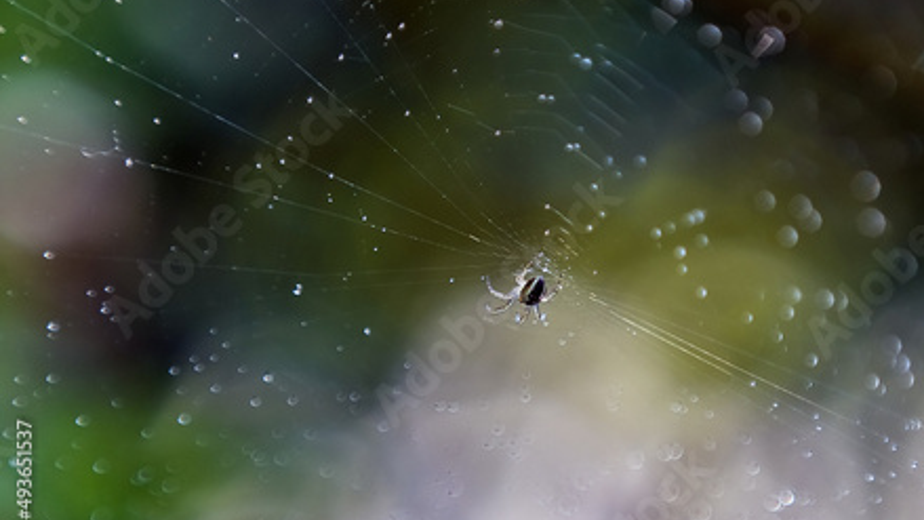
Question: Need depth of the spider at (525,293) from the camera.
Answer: 14.7 cm

